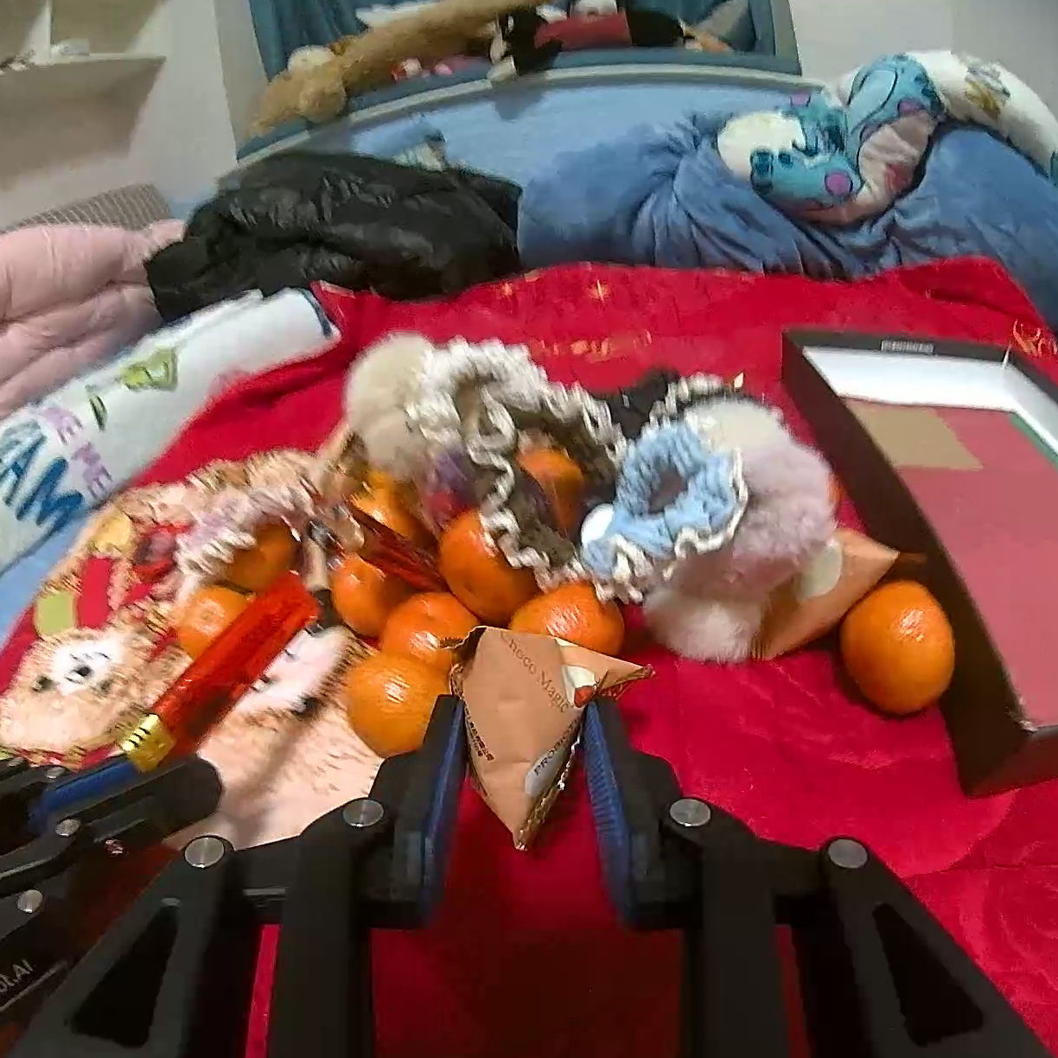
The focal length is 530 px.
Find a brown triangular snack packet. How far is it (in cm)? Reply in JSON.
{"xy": [527, 681], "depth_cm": 11.6}
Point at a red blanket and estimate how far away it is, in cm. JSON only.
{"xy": [787, 768], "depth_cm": 13.0}
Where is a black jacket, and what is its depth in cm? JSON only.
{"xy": [354, 223], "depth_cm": 60.4}
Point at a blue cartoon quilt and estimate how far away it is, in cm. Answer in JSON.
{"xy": [830, 206], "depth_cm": 47.8}
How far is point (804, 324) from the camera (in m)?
0.406
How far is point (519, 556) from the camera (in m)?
0.161
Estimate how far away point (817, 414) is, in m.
0.260
